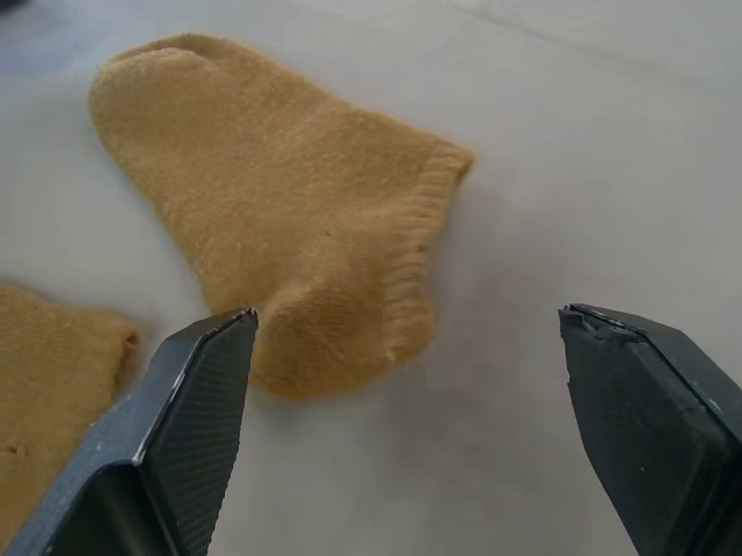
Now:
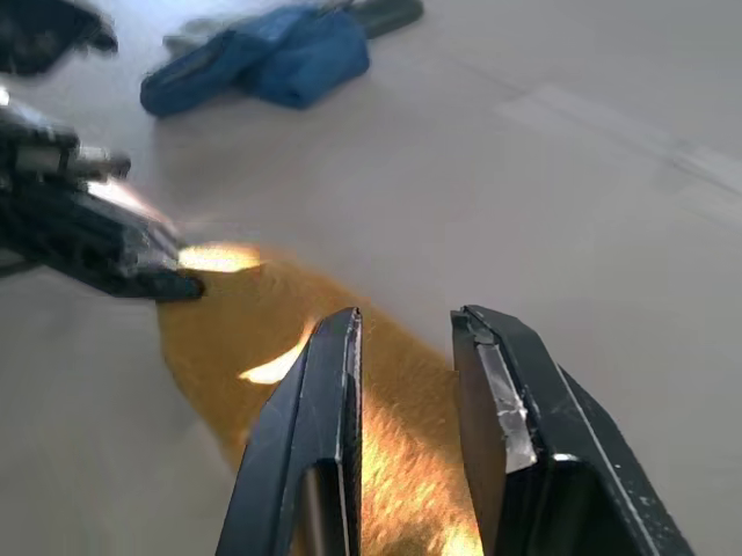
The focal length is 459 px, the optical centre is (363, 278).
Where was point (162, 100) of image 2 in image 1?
out of view
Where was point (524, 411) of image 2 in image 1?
on the gripper
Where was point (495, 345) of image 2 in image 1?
on the gripper
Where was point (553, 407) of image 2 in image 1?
on the gripper
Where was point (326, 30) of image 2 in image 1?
out of view
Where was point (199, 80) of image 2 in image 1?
out of view
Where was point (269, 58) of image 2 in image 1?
out of view
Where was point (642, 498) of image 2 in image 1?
on the gripper
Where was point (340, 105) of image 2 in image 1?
out of view
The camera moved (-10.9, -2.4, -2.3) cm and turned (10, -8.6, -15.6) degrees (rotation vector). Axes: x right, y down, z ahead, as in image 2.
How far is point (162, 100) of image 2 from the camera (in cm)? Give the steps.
Same point in image 1: out of view, so can't triangulate
Estimated depth ≈ 31.8 cm
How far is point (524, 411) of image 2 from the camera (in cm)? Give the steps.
Same point in image 1: it moves with the camera, so can't triangulate
Estimated depth ≈ 6.4 cm
